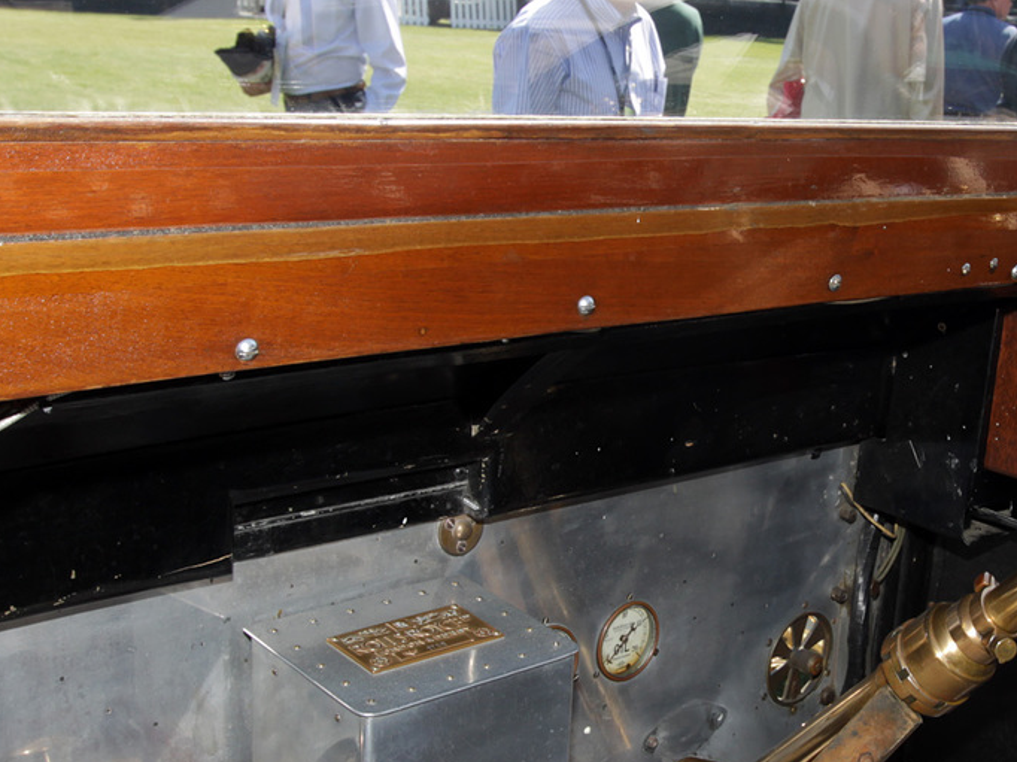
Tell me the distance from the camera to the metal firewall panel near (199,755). Somewhere near 160 cm.
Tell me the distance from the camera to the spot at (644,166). Somewhere near 140 cm.
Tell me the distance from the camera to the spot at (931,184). Somewhere near 161 cm.
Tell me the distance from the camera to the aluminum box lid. Somewhere near 148 cm.
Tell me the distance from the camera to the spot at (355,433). Somewhere near 158 cm.
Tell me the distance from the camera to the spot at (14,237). Somewhere near 111 cm.
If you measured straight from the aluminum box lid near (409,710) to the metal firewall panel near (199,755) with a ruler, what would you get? Estimated: 24 cm.
